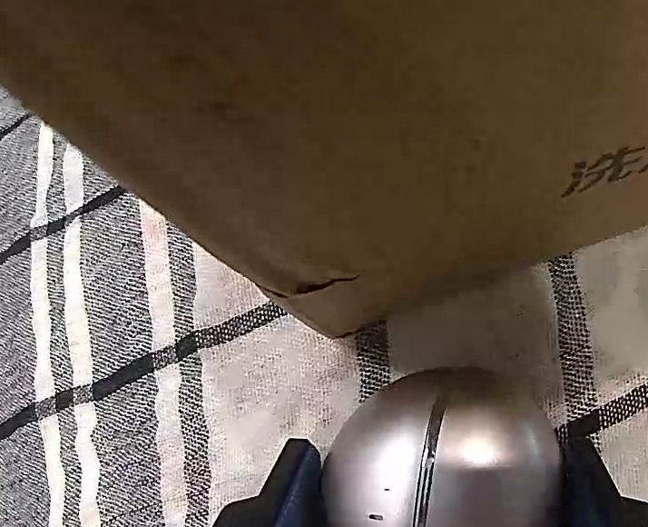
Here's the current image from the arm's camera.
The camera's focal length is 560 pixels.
(1) Could you check which is nearer to the camera, the spot at (577, 363) or the spot at (272, 279)?
Solution: spot at (272, 279)
(2) Estimate how far from the lens the spot at (226, 280) is. (in m) Number only.
Solution: 0.150
(3) How far back from the lens is the spot at (48, 408)? (in m) Number only.
Solution: 0.155
(4) Looking at this photo, is the spot at (241, 324) farther from the camera than the spot at (536, 120)? Return a boolean.
Solution: True
(5) Estimate the distance that separates the spot at (536, 120) and the spot at (226, 280). (in m) Number only.
Solution: 0.106
